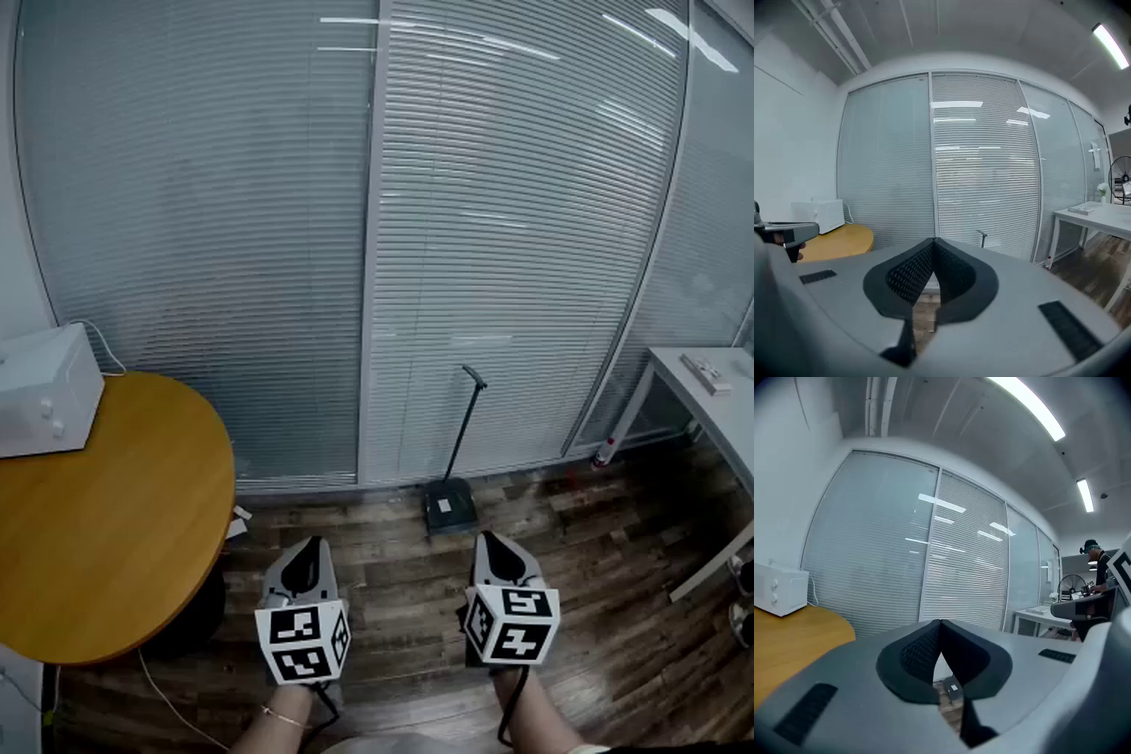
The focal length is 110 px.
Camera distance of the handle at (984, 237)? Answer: Roughly 0.848 meters.
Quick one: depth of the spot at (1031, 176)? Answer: Roughly 0.840 meters.
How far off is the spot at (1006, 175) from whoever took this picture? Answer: Roughly 0.844 meters.
